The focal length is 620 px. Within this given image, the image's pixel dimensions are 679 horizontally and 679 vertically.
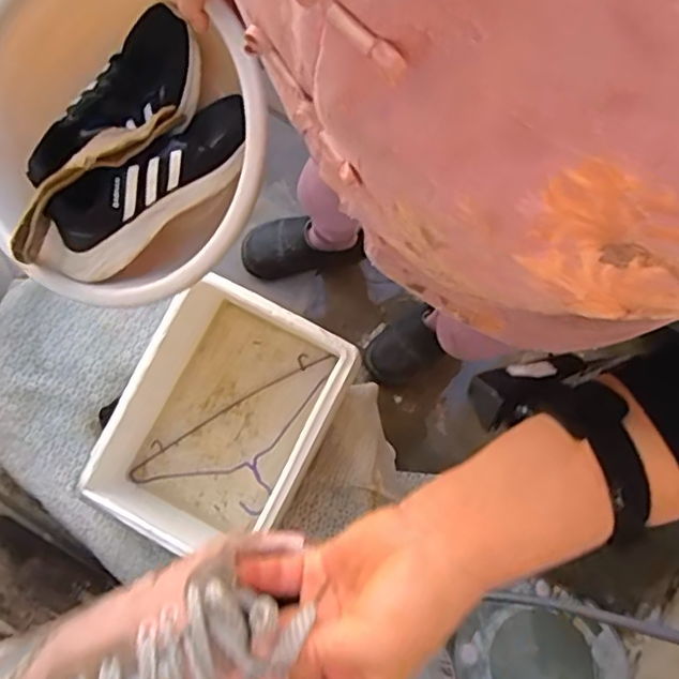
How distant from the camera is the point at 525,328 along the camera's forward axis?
488 mm

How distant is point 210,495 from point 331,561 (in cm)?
76.9

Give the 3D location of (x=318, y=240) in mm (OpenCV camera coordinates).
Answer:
(-42, -199, 1253)

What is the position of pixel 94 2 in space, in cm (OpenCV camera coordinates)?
(-25.2, -34.7, 64.3)

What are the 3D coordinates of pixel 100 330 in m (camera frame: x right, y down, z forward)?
(-0.437, -0.017, 1.142)

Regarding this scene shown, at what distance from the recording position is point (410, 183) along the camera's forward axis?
0.237 m

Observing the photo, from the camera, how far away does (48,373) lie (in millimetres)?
1120

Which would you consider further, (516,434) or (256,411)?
(256,411)

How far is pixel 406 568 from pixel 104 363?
96.2 cm

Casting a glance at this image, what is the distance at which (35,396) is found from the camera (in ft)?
3.629

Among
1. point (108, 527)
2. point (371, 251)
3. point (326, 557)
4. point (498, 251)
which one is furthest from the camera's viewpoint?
point (108, 527)

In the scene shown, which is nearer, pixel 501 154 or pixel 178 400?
pixel 501 154

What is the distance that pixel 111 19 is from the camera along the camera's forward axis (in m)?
0.659

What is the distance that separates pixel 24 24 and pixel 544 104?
635mm

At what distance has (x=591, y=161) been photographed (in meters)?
0.182

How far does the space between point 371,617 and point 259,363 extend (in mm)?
815

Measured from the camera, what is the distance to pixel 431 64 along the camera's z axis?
0.627ft

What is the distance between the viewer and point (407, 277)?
19.78 inches

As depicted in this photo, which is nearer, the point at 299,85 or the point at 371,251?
the point at 299,85

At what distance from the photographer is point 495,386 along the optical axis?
1.222 ft

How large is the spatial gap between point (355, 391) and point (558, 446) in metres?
0.814

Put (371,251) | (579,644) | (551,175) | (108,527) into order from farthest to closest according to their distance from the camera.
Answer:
(579,644) → (108,527) → (371,251) → (551,175)

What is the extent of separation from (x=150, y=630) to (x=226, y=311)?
2.754ft
